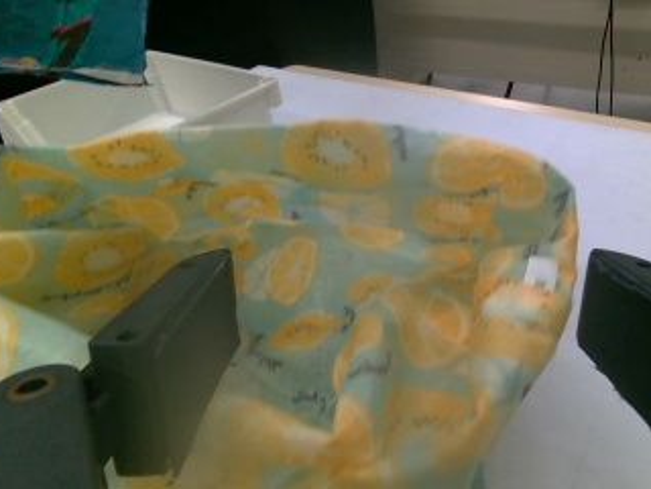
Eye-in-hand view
closer one (the surface at (542,62), the white tray at (121,109))	white tray at (121,109)
Euclidean distance the white tray at (121,109) to the surface at (560,157) (centimetres)	53.9
less depth (the surface at (641,49) vs the surface at (560,157))	surface at (560,157)
